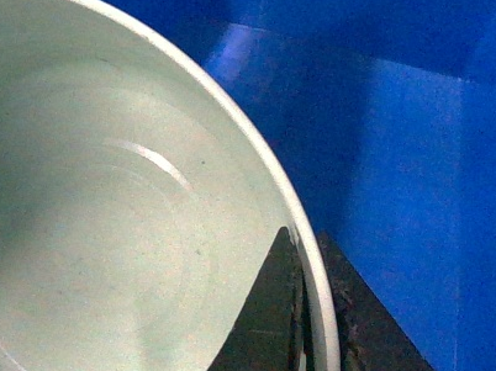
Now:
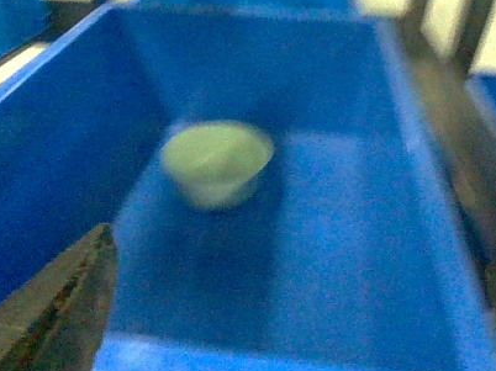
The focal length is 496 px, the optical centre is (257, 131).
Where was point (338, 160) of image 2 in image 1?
[439, 106]
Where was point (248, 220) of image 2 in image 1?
[312, 172]
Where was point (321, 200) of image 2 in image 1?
[410, 159]
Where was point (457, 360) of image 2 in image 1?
out of view
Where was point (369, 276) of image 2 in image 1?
[465, 286]
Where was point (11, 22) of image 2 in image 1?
out of view
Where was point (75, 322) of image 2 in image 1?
on the gripper
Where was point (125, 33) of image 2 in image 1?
out of view
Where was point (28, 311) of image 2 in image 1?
on the gripper
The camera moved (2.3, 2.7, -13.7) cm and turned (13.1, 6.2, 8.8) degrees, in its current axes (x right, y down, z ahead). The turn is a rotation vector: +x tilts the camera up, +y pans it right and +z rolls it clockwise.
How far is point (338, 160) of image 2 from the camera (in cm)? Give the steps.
In image 1: (439, 106)
Lens distortion: small
Without the rotation = (439, 106) rotated by (-13.1, -6.2, -8.8) degrees = (384, 196)
Disparity in x = 384 - 338 = 46 px
Pixels from centre = 384 - 257 = 127 px
Depth = (focal length · move right - pixels from centre · move ahead) / disparity = (496 · 2.3 - 127 · (-13.7)) / 46 = (1140.8 - (-1739.9)) / 46 = 2880.7 / 46 = 62.6 cm
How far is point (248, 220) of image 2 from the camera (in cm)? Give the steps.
In image 1: (312, 172)
Lens distortion: small
Without the rotation = (312, 172) rotated by (-13.1, -6.2, -8.8) degrees = (274, 284)
Disparity in y = 284 - 220 = 64 px
Pixels from centre = 284 - 131 = 153 px
Depth = (focal length · move down - pixels from centre · move ahead) / disparity = (496 · 2.7 - 153 · (-13.7)) / 64 = (1339.2 - (-2096.1)) / 64 = 3435.3 / 64 = 53.7 cm
